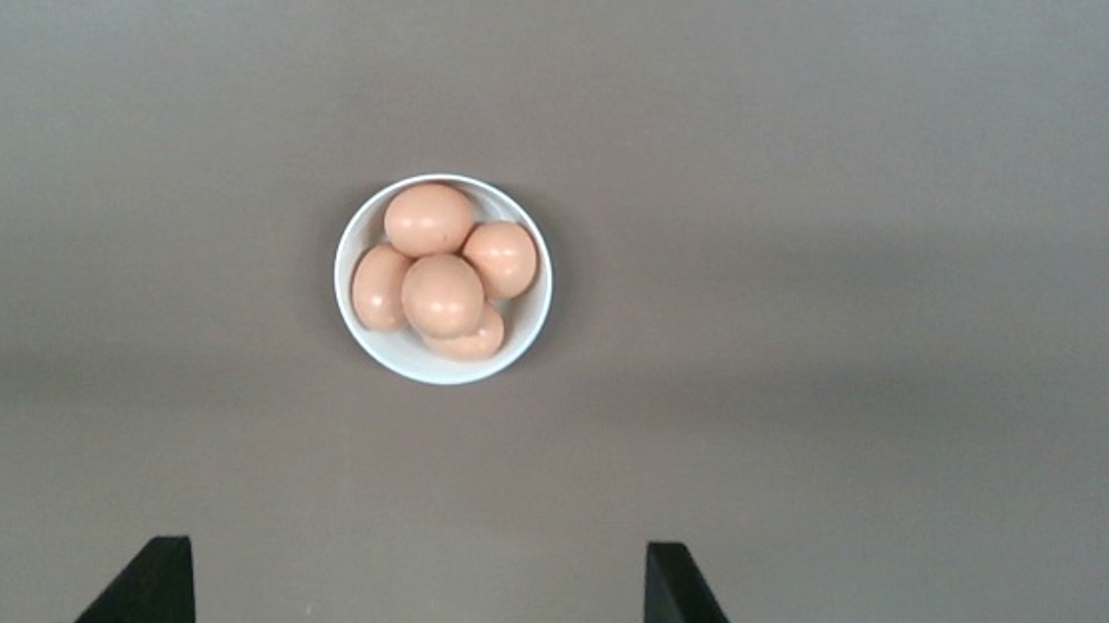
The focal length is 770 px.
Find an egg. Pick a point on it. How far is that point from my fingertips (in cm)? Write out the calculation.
Where the fingertips would meet: pixel (426, 558), depth: about 16.4 cm
Egg: pixel (443, 295), depth: about 39.6 cm
Ahead = object depth - fingertip depth = 39.6 - 16.4 = 23.2 cm
Right of the fingertips: about -0.7 cm
Down from the fingertips: about -5.1 cm
Straight-line distance = sqrt(ahead^2 + right^2 + down^2) = sqrt(23.2^2 + (-0.7)^2 + (-5.1)^2) = 23.8 cm
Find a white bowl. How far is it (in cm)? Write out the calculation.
Position in the image: (403, 353)
Edge pixels: (335, 278), (550, 278)
Size in pixels = 550 - 335 = 215 px
Real size: about 11.9 cm
Distance = focal length * real size / size in pixels = 770 * 11.9 / 215 = 42.6 cm
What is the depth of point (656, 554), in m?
0.139
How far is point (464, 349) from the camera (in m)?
0.425
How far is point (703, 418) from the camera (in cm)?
48.4
